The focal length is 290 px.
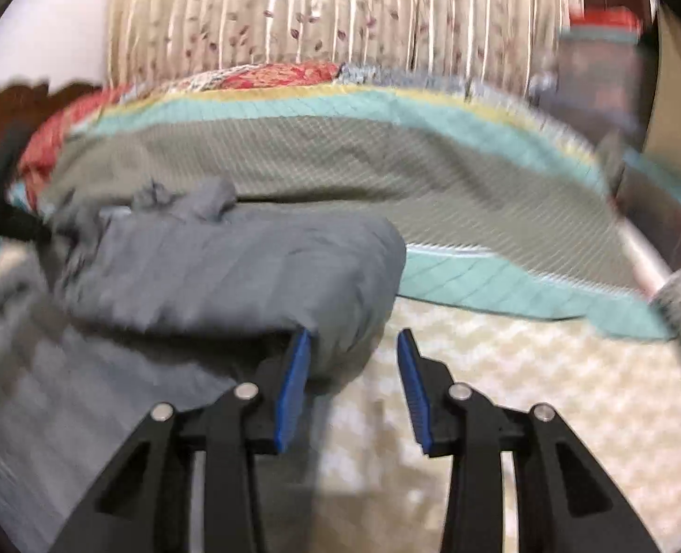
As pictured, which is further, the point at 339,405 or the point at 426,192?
the point at 426,192

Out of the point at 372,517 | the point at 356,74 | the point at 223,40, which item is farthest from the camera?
the point at 223,40

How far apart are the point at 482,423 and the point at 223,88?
696 millimetres

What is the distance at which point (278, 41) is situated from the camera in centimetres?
84.8

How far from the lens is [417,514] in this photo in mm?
116

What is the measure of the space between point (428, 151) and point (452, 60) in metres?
0.880

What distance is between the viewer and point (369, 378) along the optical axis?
18.9 centimetres

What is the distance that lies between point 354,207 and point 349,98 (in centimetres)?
19.8

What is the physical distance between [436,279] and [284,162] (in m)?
0.287

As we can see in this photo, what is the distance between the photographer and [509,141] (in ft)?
1.248

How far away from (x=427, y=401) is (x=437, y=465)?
0.103 m

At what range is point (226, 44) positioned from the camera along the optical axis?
2.761 feet

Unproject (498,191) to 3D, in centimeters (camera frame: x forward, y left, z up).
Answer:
(38.1, -24.0, 12.9)

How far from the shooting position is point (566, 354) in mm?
188

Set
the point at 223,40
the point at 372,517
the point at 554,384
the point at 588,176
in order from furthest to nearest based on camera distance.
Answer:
the point at 223,40
the point at 588,176
the point at 554,384
the point at 372,517

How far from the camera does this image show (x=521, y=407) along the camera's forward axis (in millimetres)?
164

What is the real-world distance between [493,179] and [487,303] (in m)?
0.240

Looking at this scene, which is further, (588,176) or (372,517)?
(588,176)

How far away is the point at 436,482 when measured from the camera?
0.130 meters

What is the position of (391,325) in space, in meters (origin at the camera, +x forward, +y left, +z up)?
(0.233, -0.042, -0.040)

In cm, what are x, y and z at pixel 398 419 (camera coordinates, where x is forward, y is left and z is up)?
(16.5, -3.6, -9.1)

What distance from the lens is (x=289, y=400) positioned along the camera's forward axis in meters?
0.082
